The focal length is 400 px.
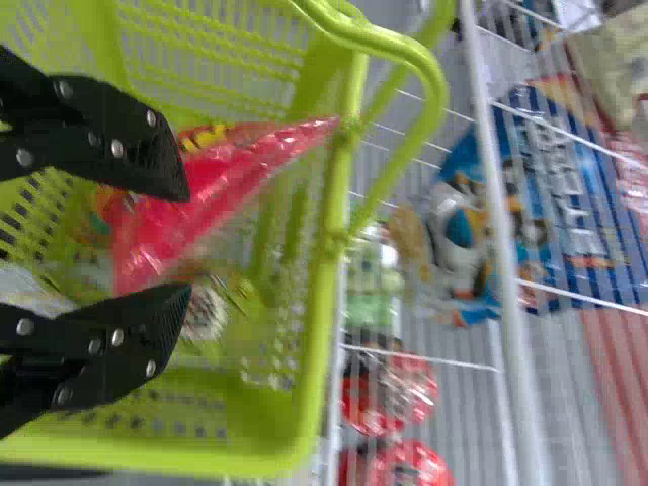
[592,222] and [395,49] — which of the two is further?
[592,222]

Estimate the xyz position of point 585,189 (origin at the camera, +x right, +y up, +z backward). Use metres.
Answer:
(0.265, 0.053, -0.408)

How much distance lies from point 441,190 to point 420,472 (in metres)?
0.37

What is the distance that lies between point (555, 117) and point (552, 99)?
2.4 centimetres

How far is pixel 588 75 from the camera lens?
15.99 inches

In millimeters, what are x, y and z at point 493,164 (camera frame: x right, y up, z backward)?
(123, 57, -296)

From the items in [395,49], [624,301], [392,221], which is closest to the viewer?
[395,49]

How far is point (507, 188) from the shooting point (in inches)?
17.73

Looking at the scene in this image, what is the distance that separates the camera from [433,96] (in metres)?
0.18

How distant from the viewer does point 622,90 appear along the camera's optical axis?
367 mm

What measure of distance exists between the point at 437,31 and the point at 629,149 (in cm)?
33.6

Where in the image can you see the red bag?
[192,218]

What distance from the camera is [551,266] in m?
0.40

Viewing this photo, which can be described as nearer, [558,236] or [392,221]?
[558,236]

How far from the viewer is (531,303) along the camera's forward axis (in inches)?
16.31

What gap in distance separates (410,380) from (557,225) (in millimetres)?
300

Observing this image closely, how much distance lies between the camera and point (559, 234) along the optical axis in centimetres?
40.5

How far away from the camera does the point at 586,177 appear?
41.0 cm
